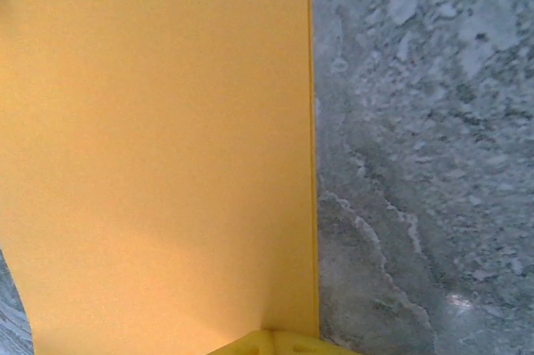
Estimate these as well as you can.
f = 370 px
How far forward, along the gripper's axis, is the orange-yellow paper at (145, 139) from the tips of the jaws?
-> 0.6 centimeters
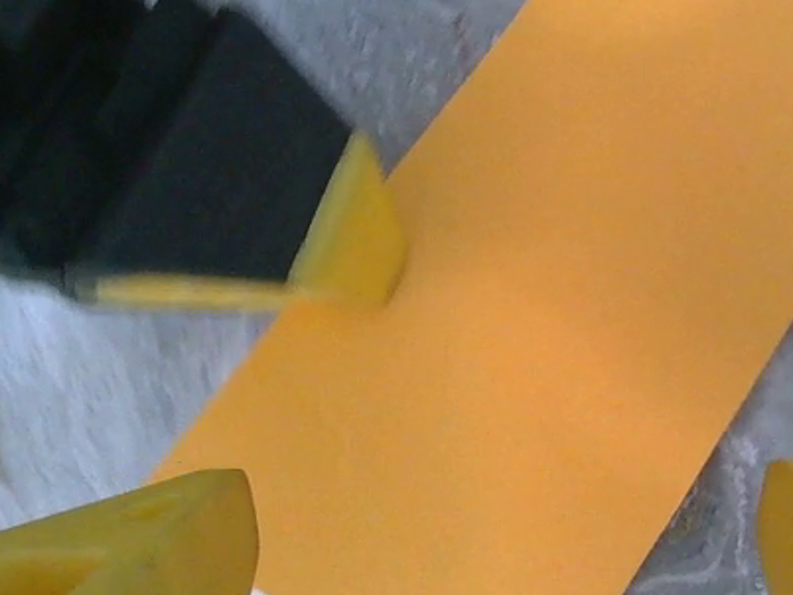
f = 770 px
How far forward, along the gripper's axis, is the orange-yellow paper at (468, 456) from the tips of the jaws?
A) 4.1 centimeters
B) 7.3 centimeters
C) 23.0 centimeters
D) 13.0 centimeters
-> B
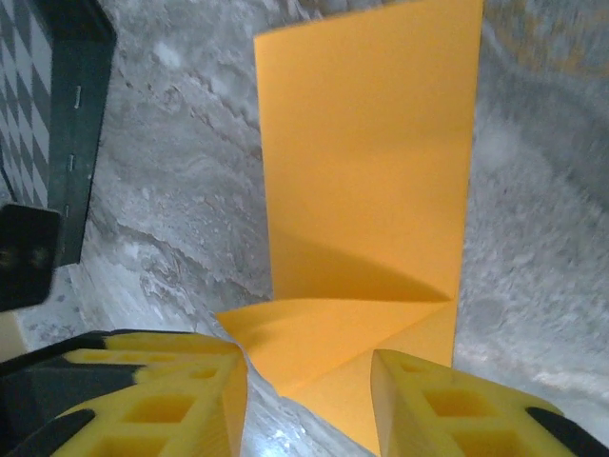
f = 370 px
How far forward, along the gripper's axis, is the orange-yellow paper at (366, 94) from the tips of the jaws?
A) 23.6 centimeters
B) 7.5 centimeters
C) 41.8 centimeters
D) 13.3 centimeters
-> B
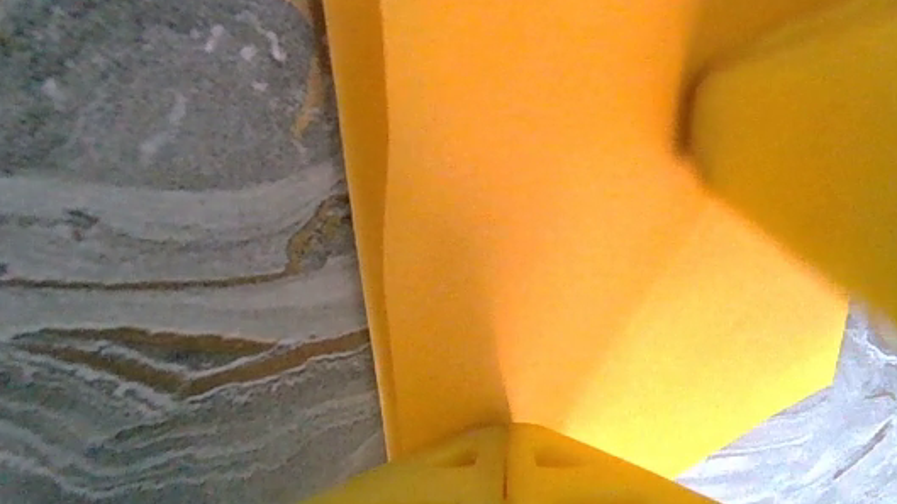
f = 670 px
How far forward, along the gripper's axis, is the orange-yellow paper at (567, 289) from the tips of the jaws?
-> 0.6 centimeters
